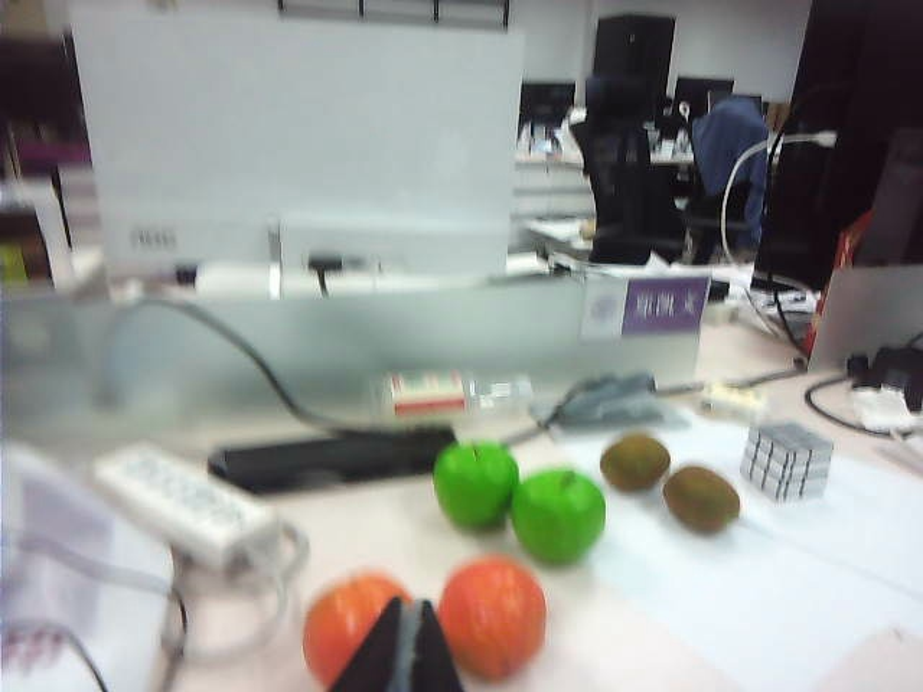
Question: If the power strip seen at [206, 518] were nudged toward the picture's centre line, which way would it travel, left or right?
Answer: Right

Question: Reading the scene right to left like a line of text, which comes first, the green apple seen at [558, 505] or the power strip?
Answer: The green apple

